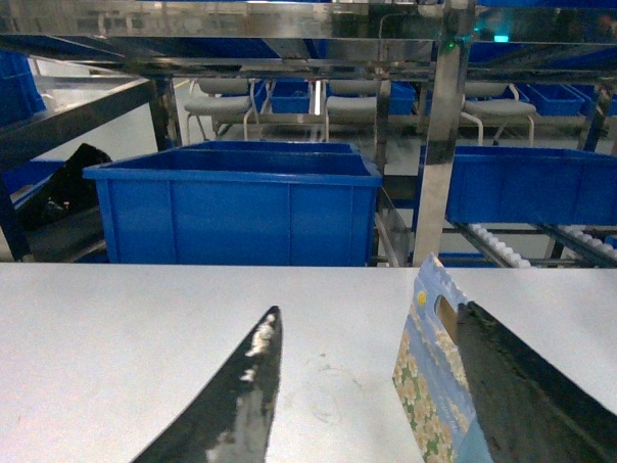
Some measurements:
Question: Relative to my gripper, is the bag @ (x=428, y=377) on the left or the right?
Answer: Right.

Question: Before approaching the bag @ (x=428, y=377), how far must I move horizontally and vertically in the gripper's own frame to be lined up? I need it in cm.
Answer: 6.9 centimetres to the right; 20.8 centimetres down.

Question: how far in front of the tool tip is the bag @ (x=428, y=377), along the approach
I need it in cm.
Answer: About 14.7 centimetres.

